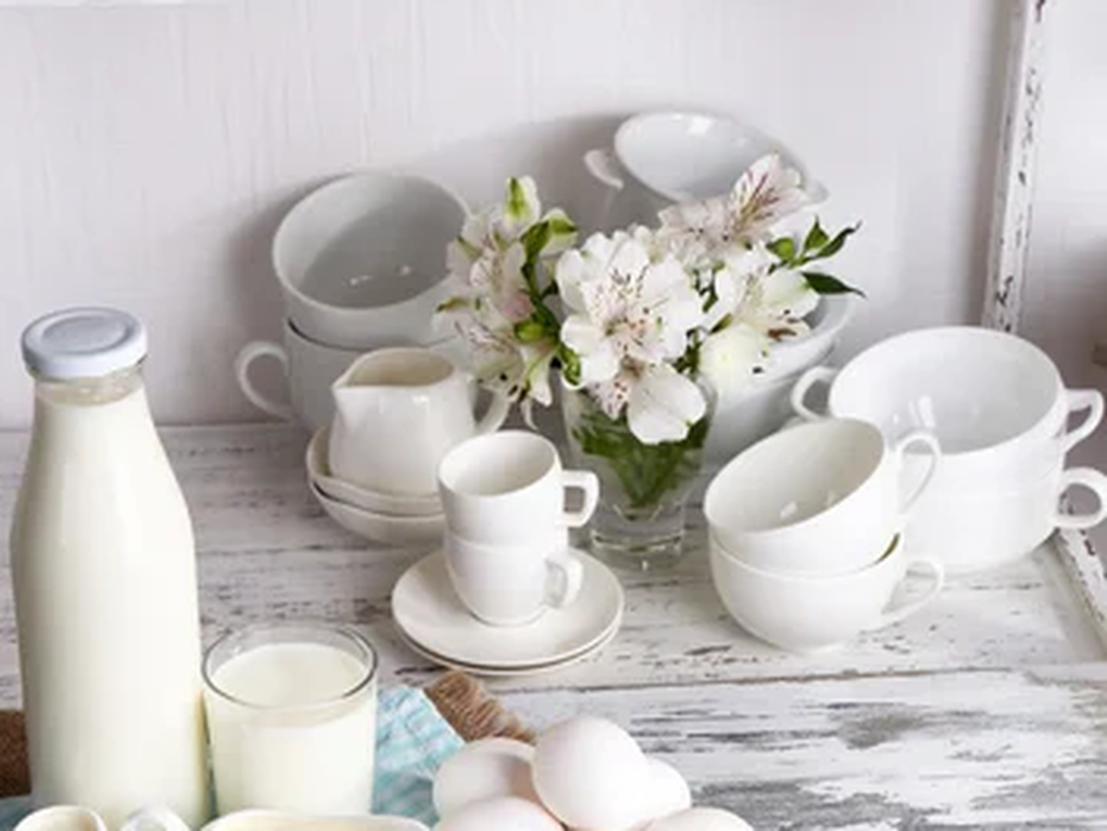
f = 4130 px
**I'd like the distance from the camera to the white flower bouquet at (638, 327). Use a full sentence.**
The white flower bouquet at (638, 327) lies at roughly 204.3 centimeters from the camera.

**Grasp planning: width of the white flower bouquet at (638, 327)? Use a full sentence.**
The real-world width of the white flower bouquet at (638, 327) is close to 19.7 centimeters.

